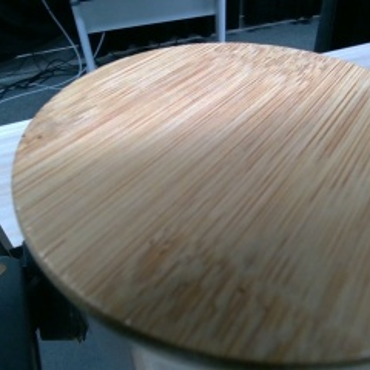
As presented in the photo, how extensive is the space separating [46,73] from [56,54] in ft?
0.402

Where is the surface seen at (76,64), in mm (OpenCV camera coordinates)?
(-643, -719, 2004)

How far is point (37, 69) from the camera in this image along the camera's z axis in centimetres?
201.9

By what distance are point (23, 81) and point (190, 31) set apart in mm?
1050

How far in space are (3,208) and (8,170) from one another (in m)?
0.045

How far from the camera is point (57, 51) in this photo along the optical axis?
195.1cm

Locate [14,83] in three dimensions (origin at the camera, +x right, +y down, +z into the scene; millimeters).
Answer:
(-954, -567, 1903)

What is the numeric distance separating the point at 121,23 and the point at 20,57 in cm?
65.0

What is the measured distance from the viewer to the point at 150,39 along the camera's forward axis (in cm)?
209.7

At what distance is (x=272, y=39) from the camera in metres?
2.168

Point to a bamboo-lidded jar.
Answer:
(256,192)

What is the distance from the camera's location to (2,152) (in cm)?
28.3

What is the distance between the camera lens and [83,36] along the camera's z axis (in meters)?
1.675

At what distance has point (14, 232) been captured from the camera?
0.213 meters

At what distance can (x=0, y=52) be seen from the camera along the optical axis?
1843 millimetres
